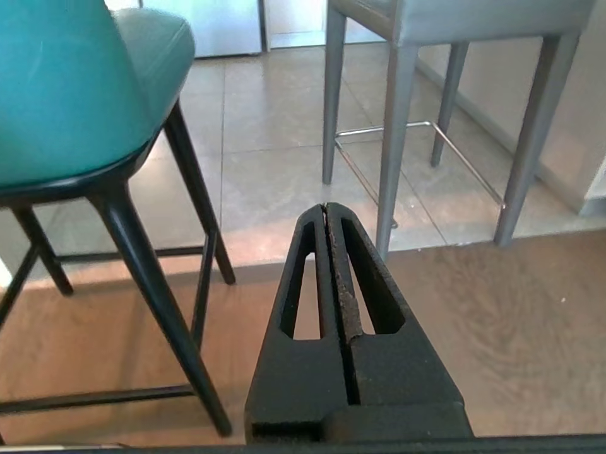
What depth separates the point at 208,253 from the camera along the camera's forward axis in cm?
81.9

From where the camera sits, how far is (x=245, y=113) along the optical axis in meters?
1.759

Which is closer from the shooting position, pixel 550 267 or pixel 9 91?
pixel 9 91

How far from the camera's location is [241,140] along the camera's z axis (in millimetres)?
1576

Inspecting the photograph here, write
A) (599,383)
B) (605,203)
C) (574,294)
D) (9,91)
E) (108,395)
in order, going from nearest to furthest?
(9,91) < (108,395) < (599,383) < (574,294) < (605,203)

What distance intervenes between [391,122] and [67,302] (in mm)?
856

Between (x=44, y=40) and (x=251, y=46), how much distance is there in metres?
2.242

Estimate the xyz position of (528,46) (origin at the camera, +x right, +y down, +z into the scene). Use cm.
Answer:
(69.0, -55.0, 123.4)

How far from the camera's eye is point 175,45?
510 millimetres

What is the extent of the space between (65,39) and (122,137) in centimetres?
10.0

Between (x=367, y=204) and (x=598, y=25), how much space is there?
71.3cm

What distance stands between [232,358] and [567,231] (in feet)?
3.185

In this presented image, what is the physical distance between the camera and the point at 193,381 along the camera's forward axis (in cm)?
61.9

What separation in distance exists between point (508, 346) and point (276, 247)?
597 mm

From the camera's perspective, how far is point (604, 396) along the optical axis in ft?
2.531

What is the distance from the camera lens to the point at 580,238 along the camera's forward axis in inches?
43.96

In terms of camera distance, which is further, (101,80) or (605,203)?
(605,203)

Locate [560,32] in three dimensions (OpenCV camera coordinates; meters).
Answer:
(0.478, -0.361, 0.749)

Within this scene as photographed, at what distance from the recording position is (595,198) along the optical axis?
1112mm

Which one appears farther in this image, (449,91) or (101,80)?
(449,91)

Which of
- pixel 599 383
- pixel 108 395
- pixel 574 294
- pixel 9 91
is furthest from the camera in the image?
pixel 574 294

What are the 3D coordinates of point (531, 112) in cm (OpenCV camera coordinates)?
(49.6, -24.8, 87.6)

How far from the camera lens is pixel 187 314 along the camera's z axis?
3.052 feet
